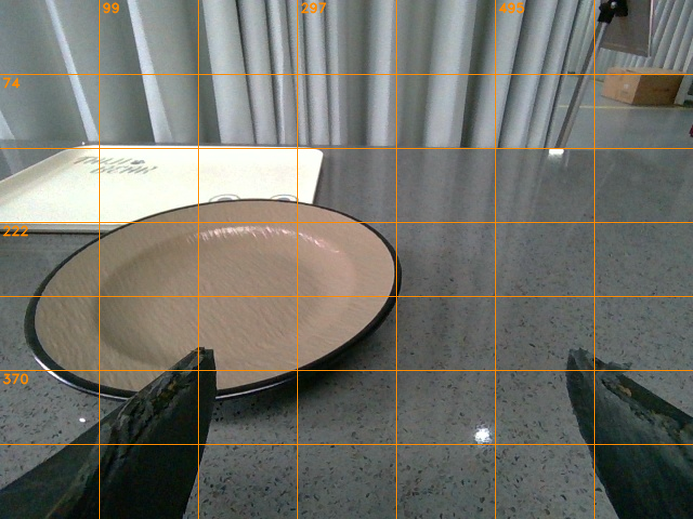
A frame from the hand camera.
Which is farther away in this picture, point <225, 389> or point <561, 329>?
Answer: Point <561, 329>.
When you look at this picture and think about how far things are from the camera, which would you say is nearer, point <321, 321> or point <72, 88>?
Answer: Point <321, 321>.
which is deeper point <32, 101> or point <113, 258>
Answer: Point <32, 101>.
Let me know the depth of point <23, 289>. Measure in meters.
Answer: Approximately 0.340 meters.
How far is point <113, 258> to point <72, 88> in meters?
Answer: Approximately 0.565 meters.
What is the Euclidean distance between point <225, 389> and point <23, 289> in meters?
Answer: Approximately 0.255 meters.
